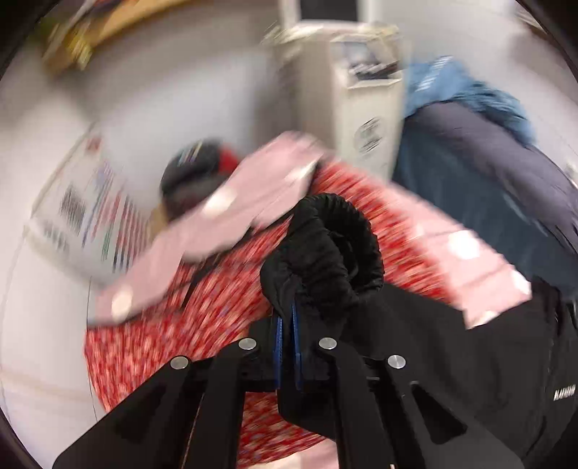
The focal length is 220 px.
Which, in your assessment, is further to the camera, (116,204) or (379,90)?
(116,204)

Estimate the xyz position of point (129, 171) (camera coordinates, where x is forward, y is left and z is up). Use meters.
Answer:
(0.868, 0.812, 0.359)

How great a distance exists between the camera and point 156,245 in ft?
1.34

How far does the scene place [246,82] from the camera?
83.4 cm

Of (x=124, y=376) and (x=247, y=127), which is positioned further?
(x=247, y=127)

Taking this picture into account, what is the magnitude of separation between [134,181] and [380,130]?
1.19 m

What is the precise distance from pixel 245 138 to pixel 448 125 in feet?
3.32

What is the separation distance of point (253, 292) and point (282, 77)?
0.77 meters

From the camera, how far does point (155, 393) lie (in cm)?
4.7

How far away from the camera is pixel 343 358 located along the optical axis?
0.07m

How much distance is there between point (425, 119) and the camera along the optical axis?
0.80 meters

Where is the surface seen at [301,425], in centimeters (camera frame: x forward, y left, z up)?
(9.8, -0.7, -11.0)

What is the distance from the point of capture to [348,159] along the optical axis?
765 mm

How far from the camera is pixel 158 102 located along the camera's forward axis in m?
0.71

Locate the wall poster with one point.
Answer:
[85, 213]

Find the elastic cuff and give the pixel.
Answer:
[324, 252]

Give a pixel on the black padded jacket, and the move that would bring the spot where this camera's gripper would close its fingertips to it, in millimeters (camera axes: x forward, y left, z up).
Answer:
(451, 346), offset (1, -133, -51)

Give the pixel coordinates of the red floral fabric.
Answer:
(202, 310)

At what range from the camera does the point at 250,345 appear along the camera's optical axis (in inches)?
2.89

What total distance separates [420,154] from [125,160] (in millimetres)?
1498

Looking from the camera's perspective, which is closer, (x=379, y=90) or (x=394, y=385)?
(x=394, y=385)
